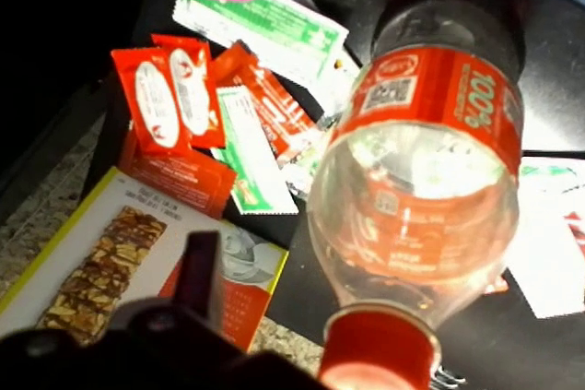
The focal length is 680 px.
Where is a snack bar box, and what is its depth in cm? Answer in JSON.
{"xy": [124, 210], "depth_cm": 44.1}
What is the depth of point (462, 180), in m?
0.209
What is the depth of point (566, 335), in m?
0.442
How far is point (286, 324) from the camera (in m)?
0.515
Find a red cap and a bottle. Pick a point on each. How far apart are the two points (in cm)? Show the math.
Red cap: pixel (378, 348), depth ≈ 16.9 cm
Bottle: pixel (411, 201), depth ≈ 20.7 cm
Gap in the image plane ≈ 4.0 cm
Depth gap = 20.7 − 16.9 = 3.8 cm
Total distance = √(gap in the image plane² + depth gap²) = √(4.0² + 3.8²) = 5.5 cm
